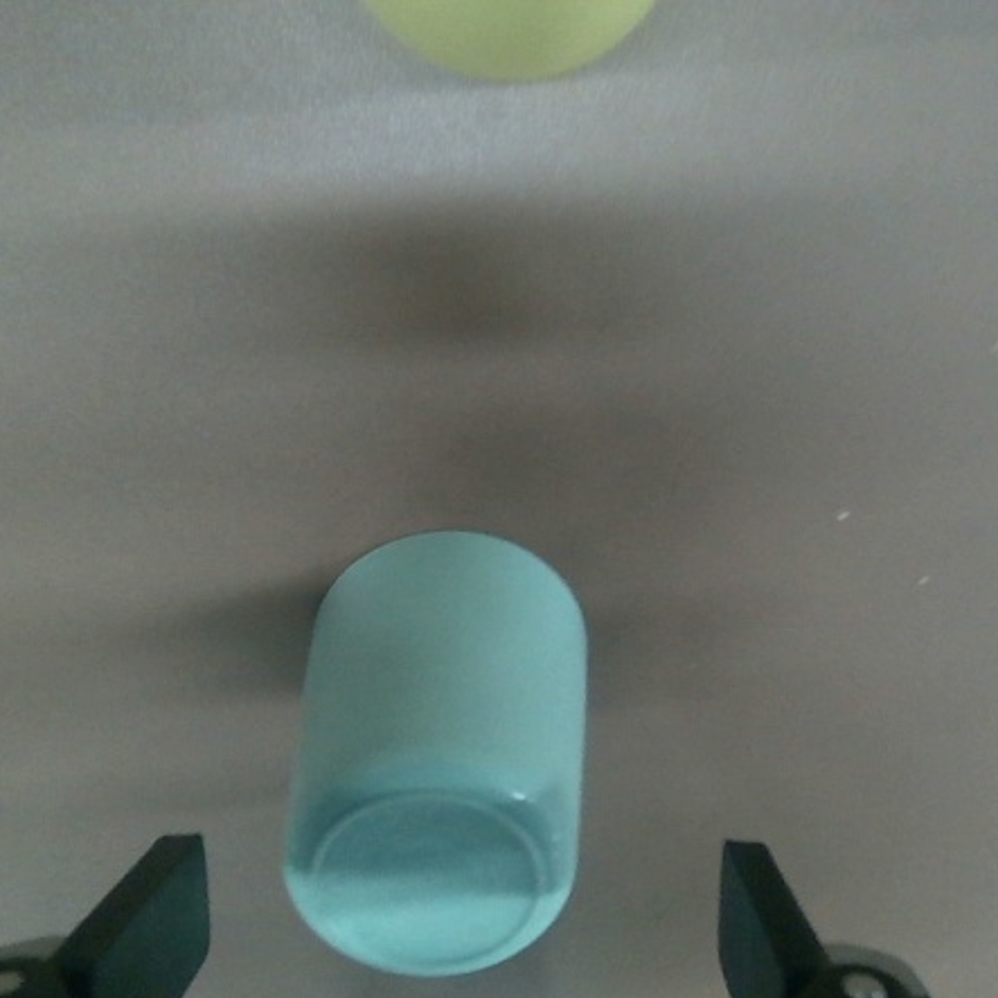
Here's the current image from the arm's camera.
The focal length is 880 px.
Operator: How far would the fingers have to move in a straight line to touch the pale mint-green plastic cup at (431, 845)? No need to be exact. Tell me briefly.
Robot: Estimated at 1 cm.
